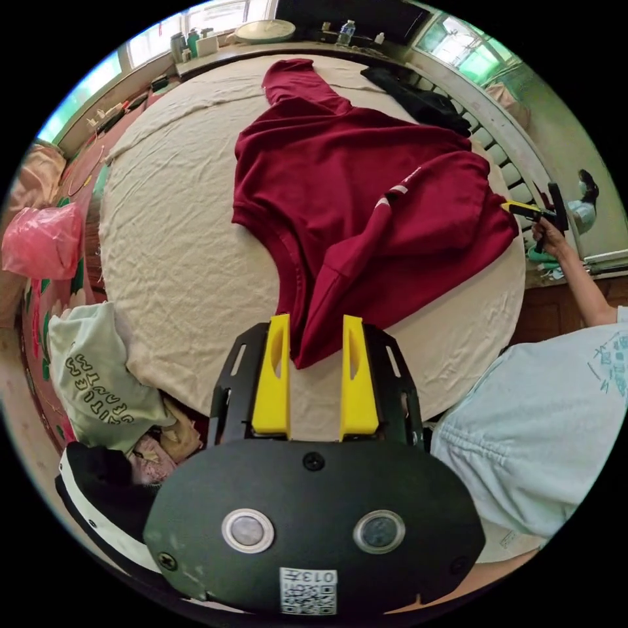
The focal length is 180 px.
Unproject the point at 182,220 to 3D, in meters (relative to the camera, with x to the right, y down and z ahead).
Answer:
(-0.196, -0.142, 0.203)

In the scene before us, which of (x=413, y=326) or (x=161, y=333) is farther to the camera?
(x=413, y=326)

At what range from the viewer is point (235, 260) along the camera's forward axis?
0.712 ft

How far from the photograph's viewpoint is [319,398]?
234 mm

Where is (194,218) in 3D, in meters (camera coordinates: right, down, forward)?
(-0.175, -0.142, 0.206)

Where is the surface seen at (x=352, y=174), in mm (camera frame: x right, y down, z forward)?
(58, -229, 238)

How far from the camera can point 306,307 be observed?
21.8cm

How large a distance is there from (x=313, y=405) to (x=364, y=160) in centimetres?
40.4

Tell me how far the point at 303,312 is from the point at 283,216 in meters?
0.125

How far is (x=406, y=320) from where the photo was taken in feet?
0.835

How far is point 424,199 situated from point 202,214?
0.356 meters

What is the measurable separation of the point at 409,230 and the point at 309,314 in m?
0.190

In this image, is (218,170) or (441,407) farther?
(441,407)

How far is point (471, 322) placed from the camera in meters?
0.283

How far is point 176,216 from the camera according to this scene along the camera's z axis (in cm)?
20.1

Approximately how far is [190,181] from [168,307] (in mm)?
204

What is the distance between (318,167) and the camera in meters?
0.231

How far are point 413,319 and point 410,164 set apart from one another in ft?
1.032

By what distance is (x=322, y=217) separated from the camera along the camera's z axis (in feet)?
0.742

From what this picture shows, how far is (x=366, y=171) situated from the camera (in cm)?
24.5

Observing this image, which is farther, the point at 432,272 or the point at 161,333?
the point at 432,272
